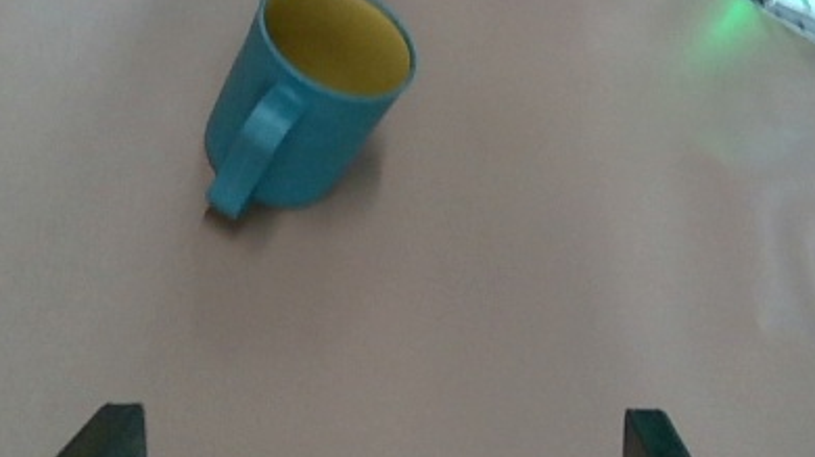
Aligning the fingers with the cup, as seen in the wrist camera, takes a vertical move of 2.2in up.
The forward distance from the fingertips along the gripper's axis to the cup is 7.9in.
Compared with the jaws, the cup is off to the left.
